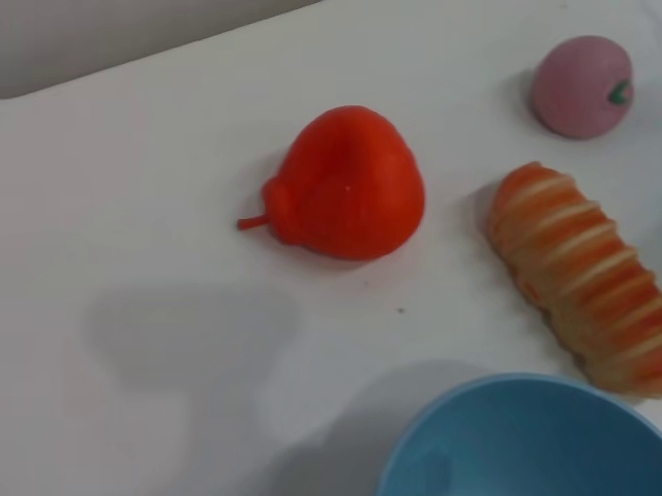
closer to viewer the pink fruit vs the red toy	red toy
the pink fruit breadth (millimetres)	65
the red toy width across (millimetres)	80
